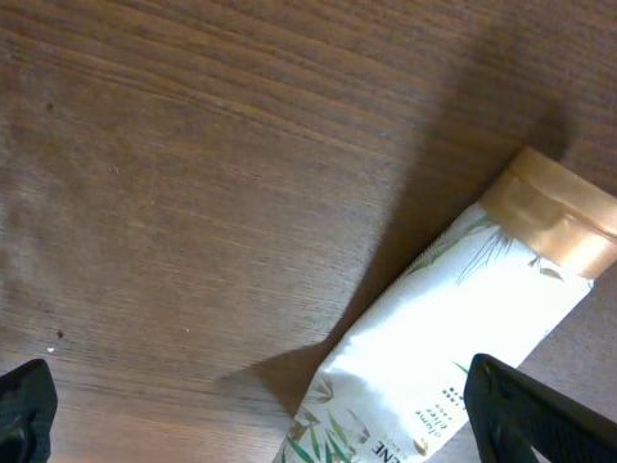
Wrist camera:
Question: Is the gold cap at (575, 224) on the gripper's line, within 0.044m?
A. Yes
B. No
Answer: B.

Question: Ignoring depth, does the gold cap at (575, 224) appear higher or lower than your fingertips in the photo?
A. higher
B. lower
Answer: A.

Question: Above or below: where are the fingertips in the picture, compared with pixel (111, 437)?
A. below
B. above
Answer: B.

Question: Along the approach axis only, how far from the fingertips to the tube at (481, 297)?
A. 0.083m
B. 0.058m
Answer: B.

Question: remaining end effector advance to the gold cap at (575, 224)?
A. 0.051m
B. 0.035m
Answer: A.

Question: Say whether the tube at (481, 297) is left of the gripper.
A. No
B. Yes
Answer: A.

